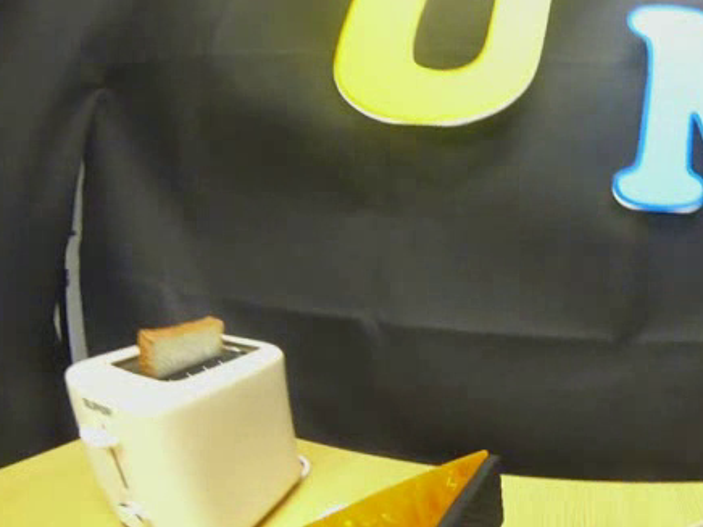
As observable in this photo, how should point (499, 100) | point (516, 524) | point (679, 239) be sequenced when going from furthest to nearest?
point (499, 100), point (679, 239), point (516, 524)

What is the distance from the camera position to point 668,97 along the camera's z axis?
1.651ft

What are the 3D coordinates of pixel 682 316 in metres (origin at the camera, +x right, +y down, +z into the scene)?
(0.360, 0.072, 0.497)

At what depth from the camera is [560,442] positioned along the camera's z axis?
557 millimetres

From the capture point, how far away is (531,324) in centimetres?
56.9

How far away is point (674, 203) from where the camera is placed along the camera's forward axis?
1.639 ft

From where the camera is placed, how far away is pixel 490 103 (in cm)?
59.0

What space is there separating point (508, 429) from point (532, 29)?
56.0cm

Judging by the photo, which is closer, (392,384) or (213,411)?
(213,411)

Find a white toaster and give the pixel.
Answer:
(184, 440)

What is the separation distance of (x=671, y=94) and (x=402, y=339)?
466 millimetres

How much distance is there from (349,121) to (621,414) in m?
0.529

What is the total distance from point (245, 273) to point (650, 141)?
556 millimetres

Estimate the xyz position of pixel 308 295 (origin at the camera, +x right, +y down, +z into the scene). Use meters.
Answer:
(-0.058, 0.046, 0.689)

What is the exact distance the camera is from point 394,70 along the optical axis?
0.642 meters

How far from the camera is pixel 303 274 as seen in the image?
69.2cm

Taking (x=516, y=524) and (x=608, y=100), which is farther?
(x=608, y=100)

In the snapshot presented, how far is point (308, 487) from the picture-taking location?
20.67 inches
